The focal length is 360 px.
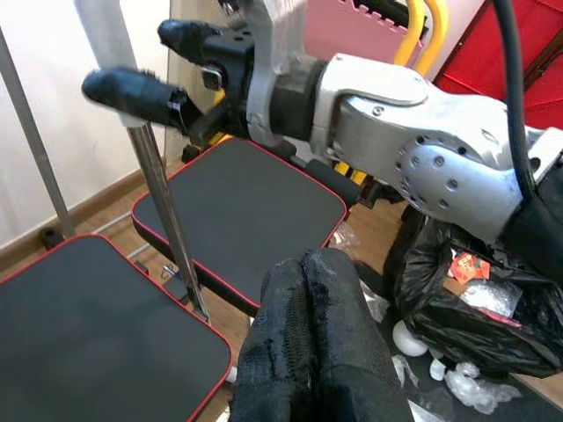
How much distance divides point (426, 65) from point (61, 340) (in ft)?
3.447

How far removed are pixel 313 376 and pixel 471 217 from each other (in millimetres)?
160

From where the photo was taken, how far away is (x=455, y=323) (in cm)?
96.2

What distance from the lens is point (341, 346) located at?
0.212 feet

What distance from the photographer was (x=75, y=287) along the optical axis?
434mm

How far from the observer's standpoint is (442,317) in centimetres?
96.2

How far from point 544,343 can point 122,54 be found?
120.4 cm

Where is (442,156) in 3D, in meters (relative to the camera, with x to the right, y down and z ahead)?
(0.079, -0.027, 0.183)

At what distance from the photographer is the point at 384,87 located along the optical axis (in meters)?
0.193

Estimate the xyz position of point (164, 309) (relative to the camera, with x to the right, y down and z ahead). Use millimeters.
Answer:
(-159, 130, 454)

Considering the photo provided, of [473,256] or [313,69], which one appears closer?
[313,69]

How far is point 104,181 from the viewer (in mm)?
1038

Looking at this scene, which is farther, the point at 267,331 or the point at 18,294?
the point at 18,294

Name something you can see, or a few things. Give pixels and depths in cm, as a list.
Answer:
- thin shiny metal pole [168, 212]: 37.1 cm

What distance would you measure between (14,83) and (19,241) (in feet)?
1.607

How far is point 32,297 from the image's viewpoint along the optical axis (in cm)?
41.0

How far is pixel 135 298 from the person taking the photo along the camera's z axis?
17.71 inches

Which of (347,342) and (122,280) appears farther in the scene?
(122,280)
